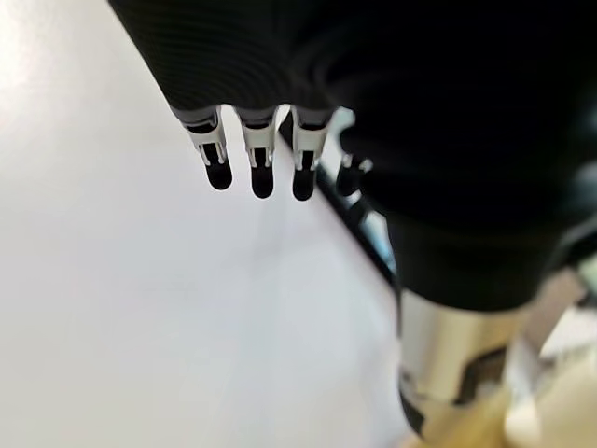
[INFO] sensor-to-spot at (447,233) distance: 6.1 cm
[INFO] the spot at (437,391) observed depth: 10.3 cm
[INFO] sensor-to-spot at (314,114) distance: 11.6 cm
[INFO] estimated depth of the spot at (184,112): 10.3 cm
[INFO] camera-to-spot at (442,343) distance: 8.6 cm
